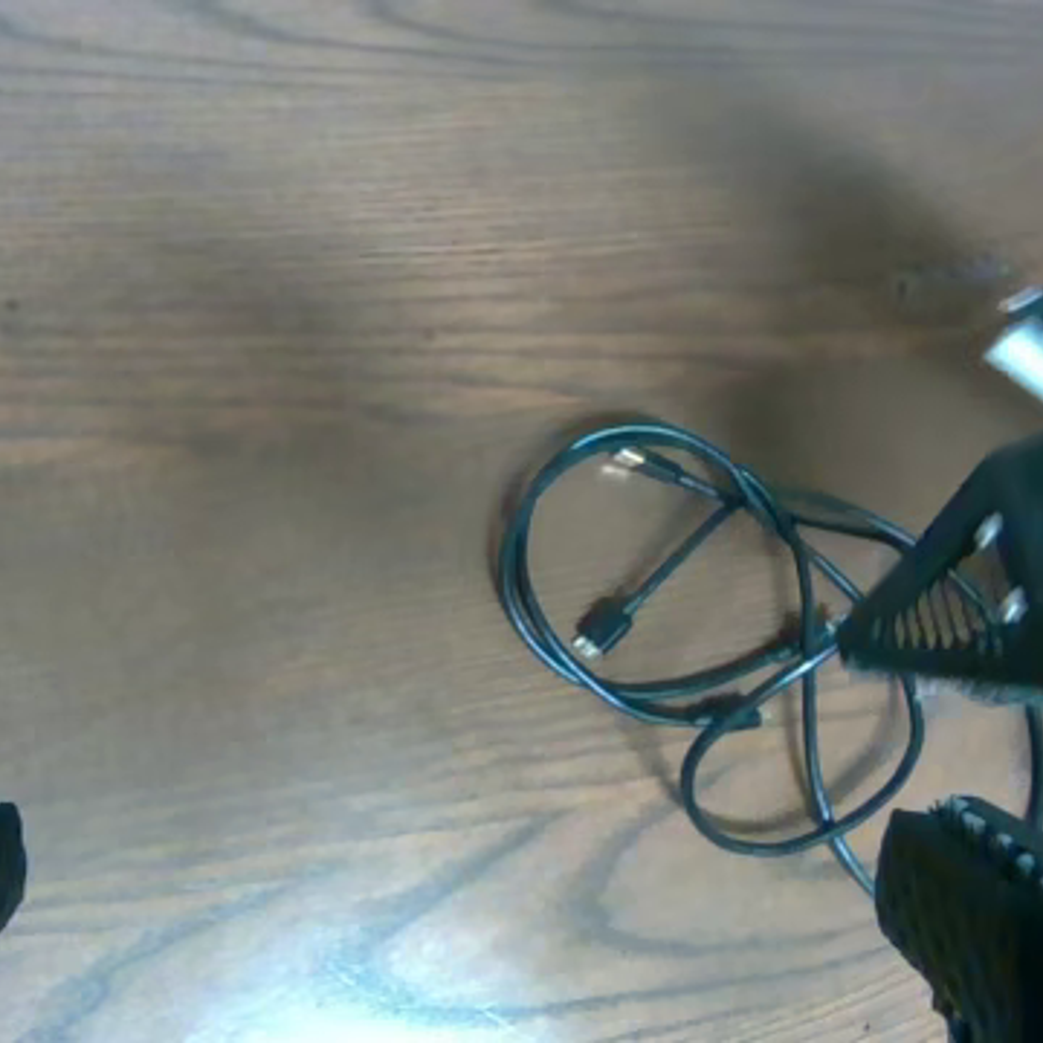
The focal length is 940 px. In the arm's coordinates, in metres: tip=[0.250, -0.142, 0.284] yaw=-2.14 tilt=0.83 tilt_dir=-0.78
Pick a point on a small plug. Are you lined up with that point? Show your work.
Small plug: pixel (604, 627)
Spot straight below the gripper: (283, 861)
Error right in the picture ≈ 0.134 m
Error up in the picture ≈ 0.100 m
Picture right, in the arm's axes = (cos(yaw), sin(yaw)) = (cos(-2.14), sin(-2.14)) = (-0.539, -0.842)
Picture up, in the arm's axes = (-sin(yaw), cos(yaw)) = (0.842, -0.539)
Move = error right × picture right + error up × picture up = 0.134 × (-0.539, -0.842) + 0.100 × (0.842, -0.539) = (0.012, -0.167) m
Target = tip + move = (0.250, -0.142) + (0.012, -0.167) = (0.262, -0.309) m
Distance to move = √(0.012² + (-0.167)²) = 0.167 m
Lined up (within 0.02 m)? 0.167 ≥ 0.02, so no
